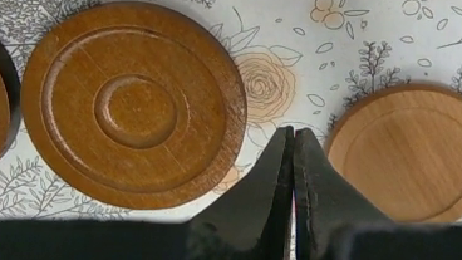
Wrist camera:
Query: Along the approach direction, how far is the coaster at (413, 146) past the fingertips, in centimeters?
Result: Ignoring sideways offset, the coaster at (413, 146) is ahead of the fingertips along the approach axis by 5 centimeters.
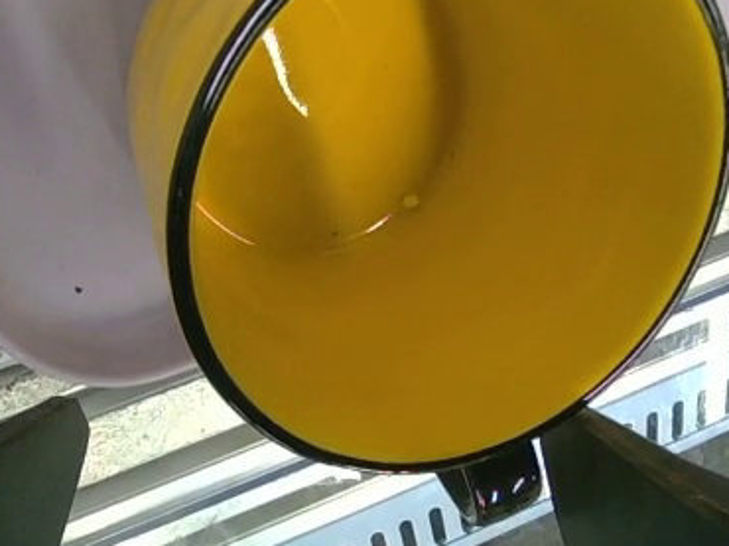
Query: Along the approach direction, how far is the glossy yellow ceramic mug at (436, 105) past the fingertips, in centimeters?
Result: Ignoring sideways offset, the glossy yellow ceramic mug at (436, 105) is ahead of the fingertips along the approach axis by 7 centimeters.
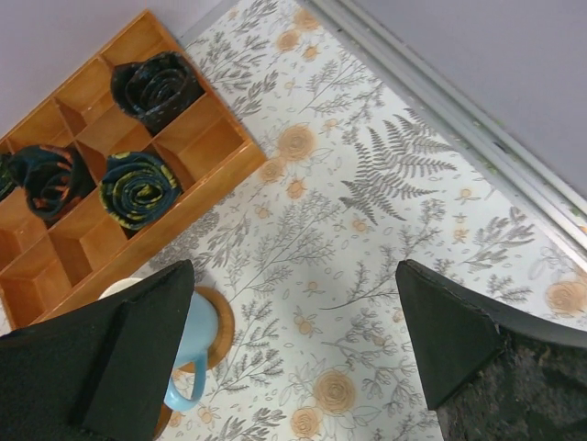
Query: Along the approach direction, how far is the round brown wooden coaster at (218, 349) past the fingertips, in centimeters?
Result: Ignoring sideways offset, the round brown wooden coaster at (218, 349) is ahead of the fingertips along the approach axis by 6 centimeters.
